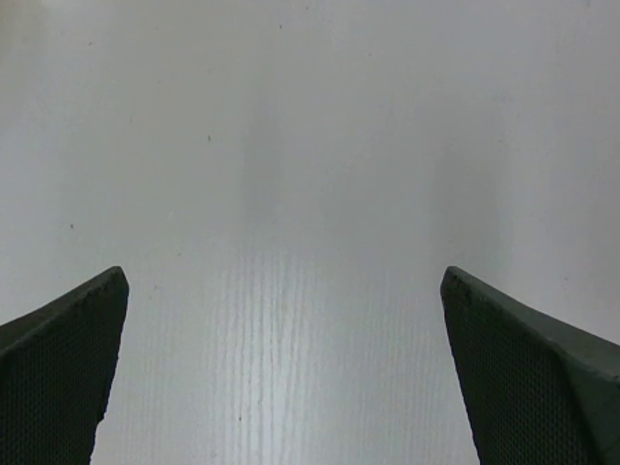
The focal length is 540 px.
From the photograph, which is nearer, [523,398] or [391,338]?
[523,398]

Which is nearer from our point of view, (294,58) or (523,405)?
(523,405)

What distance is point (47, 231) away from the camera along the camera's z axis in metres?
0.378

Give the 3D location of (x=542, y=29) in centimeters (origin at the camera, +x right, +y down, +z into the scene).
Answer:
(13.2, -11.5, 30.2)

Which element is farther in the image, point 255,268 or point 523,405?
point 255,268

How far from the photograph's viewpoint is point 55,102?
0.389 metres

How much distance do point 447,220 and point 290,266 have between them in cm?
9.6

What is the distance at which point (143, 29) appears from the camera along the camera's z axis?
0.375 meters

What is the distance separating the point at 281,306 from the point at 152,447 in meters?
0.122

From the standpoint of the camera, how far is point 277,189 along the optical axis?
0.334 meters

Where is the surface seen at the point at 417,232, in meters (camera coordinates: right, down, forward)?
(0.061, 0.000, 0.308)

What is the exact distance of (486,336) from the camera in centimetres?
11.8

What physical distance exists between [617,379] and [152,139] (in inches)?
13.15

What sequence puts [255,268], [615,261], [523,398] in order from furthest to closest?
[255,268], [615,261], [523,398]

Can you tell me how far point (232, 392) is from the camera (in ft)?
1.075

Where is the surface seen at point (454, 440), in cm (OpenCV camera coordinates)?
(7.6, 11.0, 29.2)

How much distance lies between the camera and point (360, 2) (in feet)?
1.091

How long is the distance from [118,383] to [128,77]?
8.29 inches

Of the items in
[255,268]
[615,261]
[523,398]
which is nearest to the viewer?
[523,398]

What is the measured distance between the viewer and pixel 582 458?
81mm

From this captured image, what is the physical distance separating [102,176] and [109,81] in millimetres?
70

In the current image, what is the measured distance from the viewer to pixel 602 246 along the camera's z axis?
0.283 m

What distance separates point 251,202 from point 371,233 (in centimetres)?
7.8
